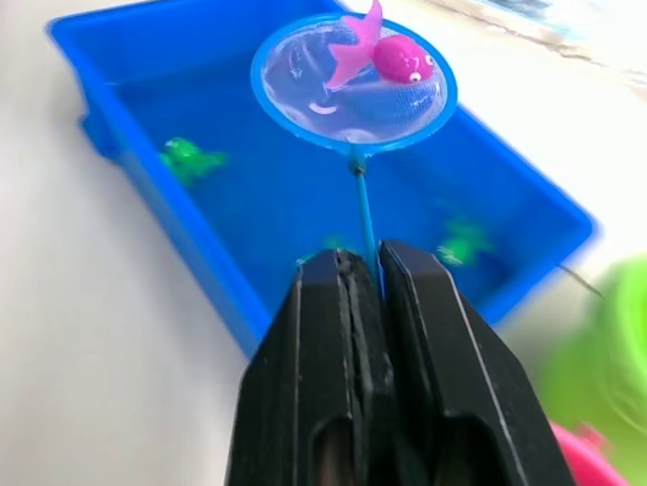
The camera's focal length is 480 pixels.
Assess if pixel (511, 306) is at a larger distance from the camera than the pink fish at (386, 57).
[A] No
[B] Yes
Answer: [B]
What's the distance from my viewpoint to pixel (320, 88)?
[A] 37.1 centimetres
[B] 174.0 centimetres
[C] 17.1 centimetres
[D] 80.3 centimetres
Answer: [C]
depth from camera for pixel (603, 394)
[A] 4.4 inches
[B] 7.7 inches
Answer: [B]
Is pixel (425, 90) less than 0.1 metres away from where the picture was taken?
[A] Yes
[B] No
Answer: [B]
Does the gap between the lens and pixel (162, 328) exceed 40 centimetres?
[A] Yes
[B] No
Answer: [B]
